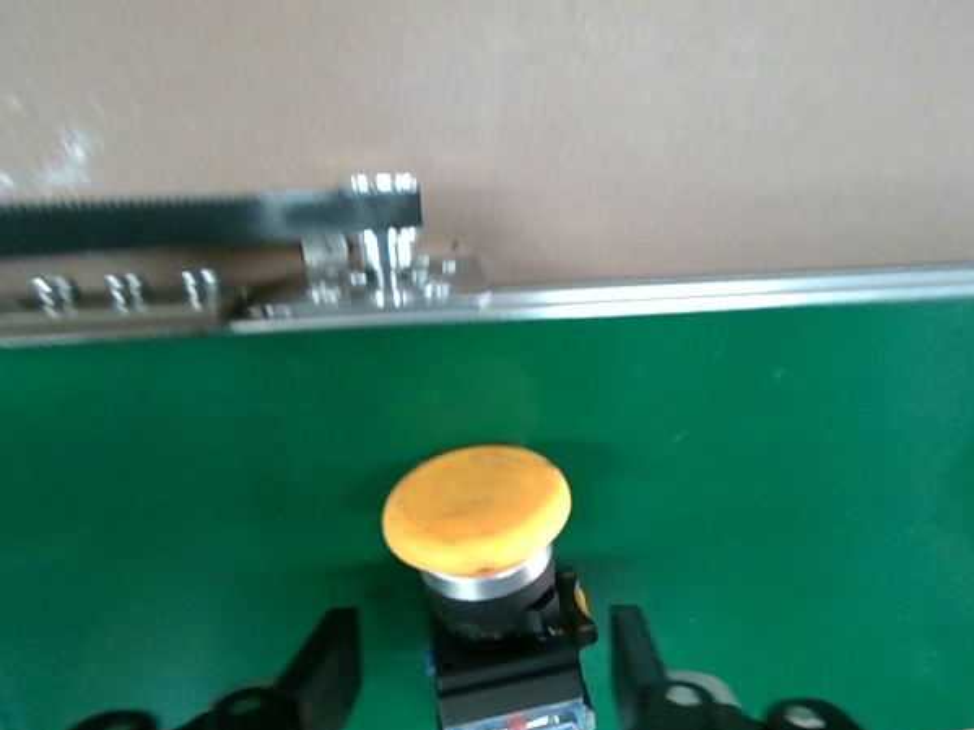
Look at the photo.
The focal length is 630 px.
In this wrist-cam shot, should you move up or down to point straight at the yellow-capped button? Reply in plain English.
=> In the wrist camera image, pointing straight at the yellow-capped button requires the gripper to move up.
